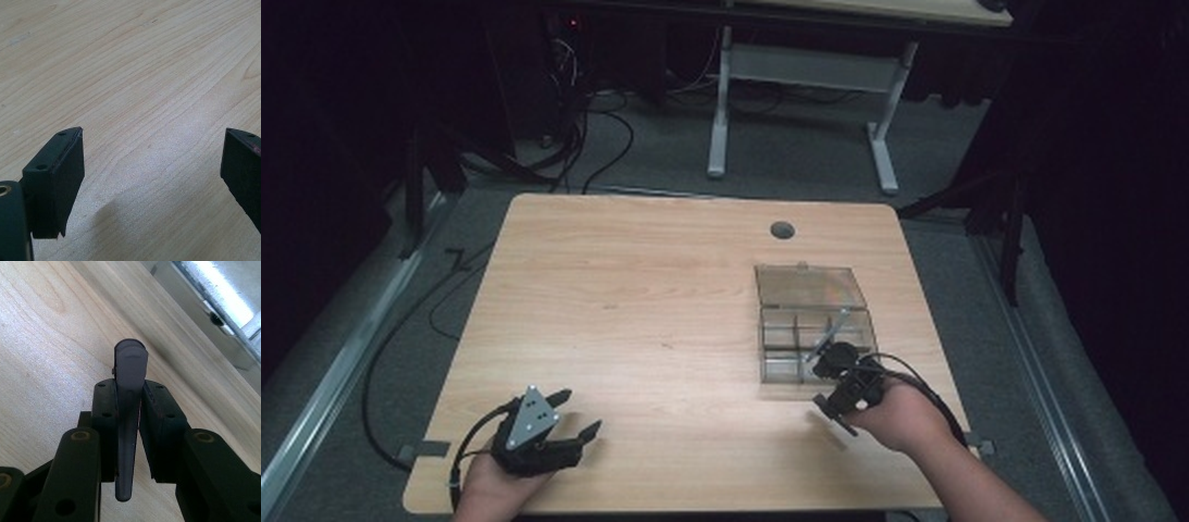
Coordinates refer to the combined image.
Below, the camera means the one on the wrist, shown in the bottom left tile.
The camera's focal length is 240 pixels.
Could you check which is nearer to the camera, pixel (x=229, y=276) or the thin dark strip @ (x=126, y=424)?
the thin dark strip @ (x=126, y=424)

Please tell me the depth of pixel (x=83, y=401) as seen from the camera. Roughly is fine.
roughly 13 cm

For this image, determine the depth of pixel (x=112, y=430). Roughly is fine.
roughly 8 cm

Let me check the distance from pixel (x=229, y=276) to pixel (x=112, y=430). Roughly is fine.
roughly 10 cm

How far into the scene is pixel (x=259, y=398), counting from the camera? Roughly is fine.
roughly 14 cm

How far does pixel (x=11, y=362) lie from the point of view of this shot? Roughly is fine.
roughly 13 cm

